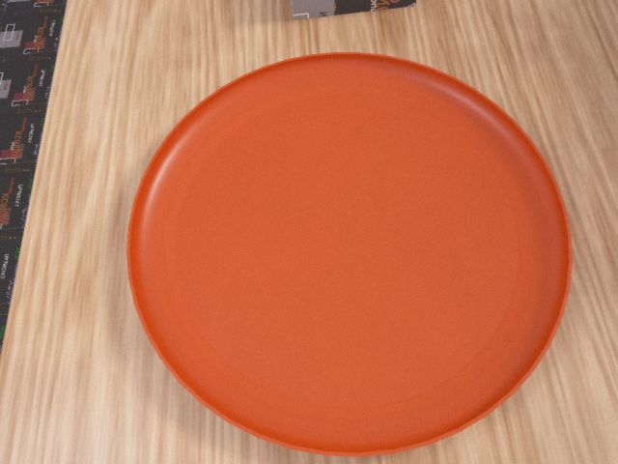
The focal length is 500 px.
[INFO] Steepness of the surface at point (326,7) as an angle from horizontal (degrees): 90
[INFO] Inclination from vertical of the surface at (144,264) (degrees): 56
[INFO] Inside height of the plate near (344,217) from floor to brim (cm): 1.5
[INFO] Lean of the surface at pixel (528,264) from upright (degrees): 73
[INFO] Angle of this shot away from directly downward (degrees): 25
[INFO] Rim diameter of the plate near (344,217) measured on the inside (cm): 25.0
